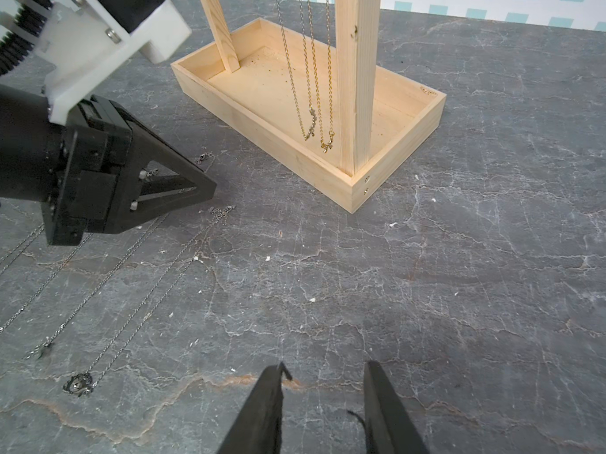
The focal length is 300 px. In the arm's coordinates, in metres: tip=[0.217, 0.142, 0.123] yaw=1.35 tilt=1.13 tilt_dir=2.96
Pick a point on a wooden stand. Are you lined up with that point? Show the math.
Wooden stand: at (232, 75)
Where the gripper would land if lowered vertically: (337, 429)
Offset right in the image ≈ -0.140 m
Offset up in the image ≈ 0.394 m
Image right, in the arm's axes = (cos(yaw), sin(yaw)) = (cos(1.35), sin(1.35)) = (0.219, 0.976)
Image up, in the arm's axes = (-sin(yaw), cos(yaw)) = (-0.976, 0.219)
Move = offset right × image right + offset up × image up = -0.140 × (0.219, 0.976) + 0.394 × (-0.976, 0.219) = (-0.415, -0.050) m
Target = tip + move = (0.217, 0.142) + (-0.415, -0.050) = (-0.198, 0.092) m
Length of the move = √((-0.415)² + (-0.050)²) = 0.418 m
Lined up (within 0.02 m)? 0.418 ≥ 0.02, so no
